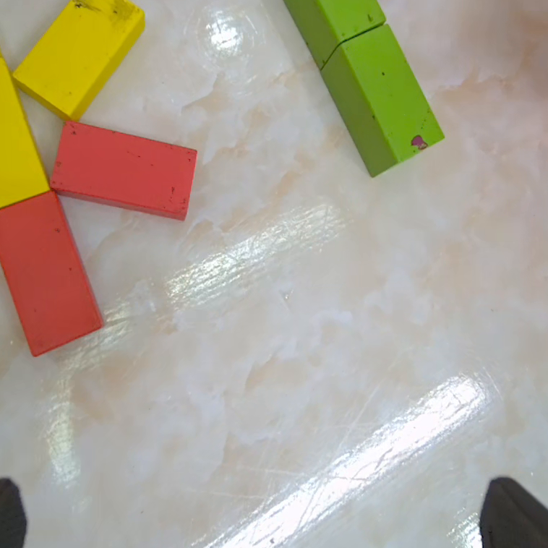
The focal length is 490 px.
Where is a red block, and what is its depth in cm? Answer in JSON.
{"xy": [123, 168], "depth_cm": 21.6}
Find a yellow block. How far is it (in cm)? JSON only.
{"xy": [77, 45], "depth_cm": 22.0}
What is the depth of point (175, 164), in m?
0.221
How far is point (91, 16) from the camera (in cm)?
22.3
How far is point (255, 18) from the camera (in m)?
0.254
